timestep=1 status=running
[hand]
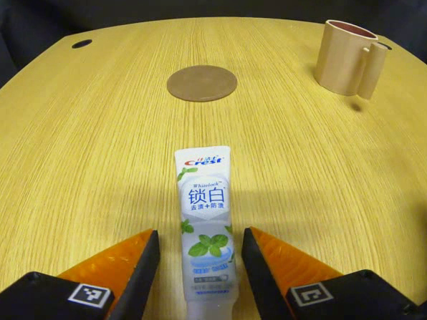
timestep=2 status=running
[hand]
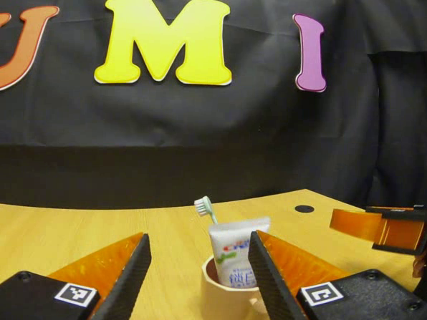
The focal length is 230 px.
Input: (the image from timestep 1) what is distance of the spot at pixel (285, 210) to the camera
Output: Somewhere near 6.6 inches.
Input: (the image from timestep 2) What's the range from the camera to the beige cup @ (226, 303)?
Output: That's 6.7 inches.
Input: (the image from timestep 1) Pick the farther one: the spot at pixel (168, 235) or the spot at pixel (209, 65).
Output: The spot at pixel (209, 65).
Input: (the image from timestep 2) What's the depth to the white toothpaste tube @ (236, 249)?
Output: It's about 6.4 inches away.
